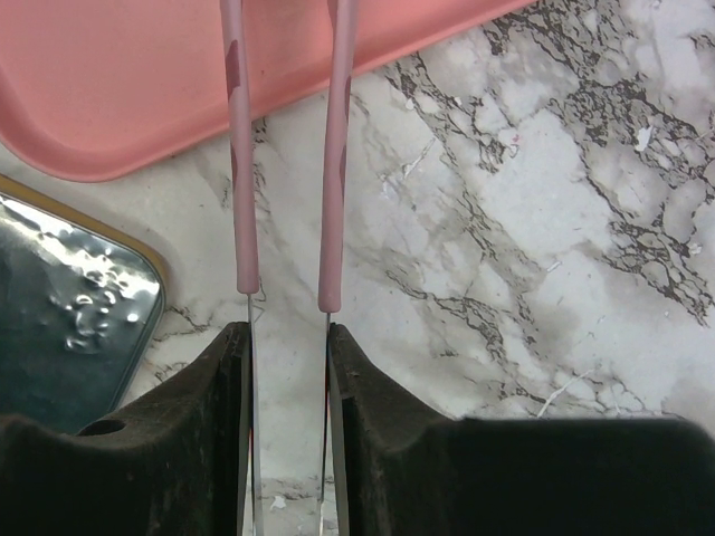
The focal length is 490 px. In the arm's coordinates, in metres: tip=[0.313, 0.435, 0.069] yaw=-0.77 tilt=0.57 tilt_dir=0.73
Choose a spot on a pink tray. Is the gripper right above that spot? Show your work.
Pink tray: pixel (93, 75)
Where the gripper would land: (289, 281)
Gap right in the image ~ -0.066 m
Gap up in the image ~ 0.078 m
Image right, in the arm's axes = (cos(yaw), sin(yaw)) = (cos(-0.77), sin(-0.77)) = (0.718, -0.696)
Image up, in the arm's axes = (-sin(yaw), cos(yaw)) = (0.696, 0.718)
Move = gap right * image right + gap up * image up = -0.066 * (0.718, -0.696) + 0.078 * (0.696, 0.718) = (0.007, 0.102) m
Goal = tip + move = (0.313, 0.435) + (0.007, 0.102) = (0.320, 0.537) m
Length of the move = sqrt(0.007**2 + 0.102**2) = 0.102 m
Lined up (within 0.02 m)? 0.102 >= 0.02, so no
